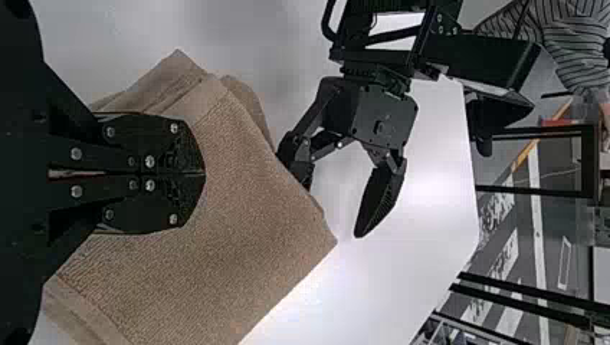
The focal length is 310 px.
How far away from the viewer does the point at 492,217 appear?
3.236 metres

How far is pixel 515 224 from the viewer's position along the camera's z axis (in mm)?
3865

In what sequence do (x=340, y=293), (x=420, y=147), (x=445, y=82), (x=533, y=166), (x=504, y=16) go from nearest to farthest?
(x=340, y=293) → (x=420, y=147) → (x=445, y=82) → (x=504, y=16) → (x=533, y=166)

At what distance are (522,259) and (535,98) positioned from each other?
486.5 centimetres

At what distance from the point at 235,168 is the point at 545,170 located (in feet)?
19.241

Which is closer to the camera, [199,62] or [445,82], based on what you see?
[199,62]

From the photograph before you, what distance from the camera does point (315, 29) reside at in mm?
362

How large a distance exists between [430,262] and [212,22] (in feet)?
1.681

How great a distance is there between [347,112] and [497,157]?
11.820ft

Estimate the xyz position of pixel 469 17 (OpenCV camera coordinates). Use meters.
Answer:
(1.423, -1.365, 2.755)

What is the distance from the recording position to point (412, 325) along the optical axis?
20.31 inches

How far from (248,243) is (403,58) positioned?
18.1cm

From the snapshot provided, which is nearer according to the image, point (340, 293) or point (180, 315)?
point (180, 315)

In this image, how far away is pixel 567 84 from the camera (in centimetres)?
143.7

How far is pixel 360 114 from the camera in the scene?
0.815ft

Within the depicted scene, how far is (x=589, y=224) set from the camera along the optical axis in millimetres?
7906

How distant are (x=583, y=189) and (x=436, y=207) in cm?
126.6

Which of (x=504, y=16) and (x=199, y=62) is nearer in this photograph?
(x=199, y=62)

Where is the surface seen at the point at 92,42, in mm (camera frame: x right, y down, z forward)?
(-150, -89, 214)

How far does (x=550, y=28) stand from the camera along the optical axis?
144.0 cm

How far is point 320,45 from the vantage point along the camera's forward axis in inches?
14.44

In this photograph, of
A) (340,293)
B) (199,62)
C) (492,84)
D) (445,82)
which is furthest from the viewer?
(445,82)

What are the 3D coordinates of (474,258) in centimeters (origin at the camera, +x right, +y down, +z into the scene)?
(152.0, 80.5, 287.3)
